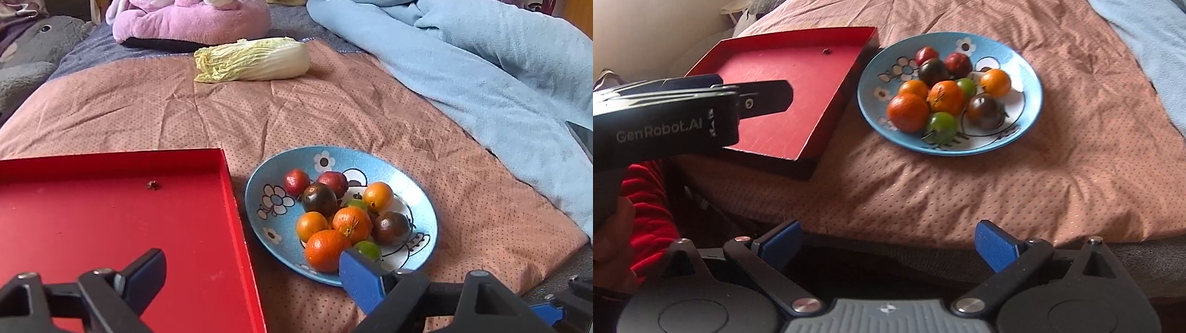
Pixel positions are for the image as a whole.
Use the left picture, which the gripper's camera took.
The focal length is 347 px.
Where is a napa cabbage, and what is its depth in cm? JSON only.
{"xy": [253, 60], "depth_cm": 59.0}
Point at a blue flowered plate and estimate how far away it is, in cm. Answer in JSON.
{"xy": [276, 182], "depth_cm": 38.8}
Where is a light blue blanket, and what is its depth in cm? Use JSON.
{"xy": [480, 61], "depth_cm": 51.3}
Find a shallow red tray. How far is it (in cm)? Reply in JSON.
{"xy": [61, 219], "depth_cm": 31.9}
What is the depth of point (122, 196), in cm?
35.6
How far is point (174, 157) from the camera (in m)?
0.381
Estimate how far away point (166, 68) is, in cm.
63.4
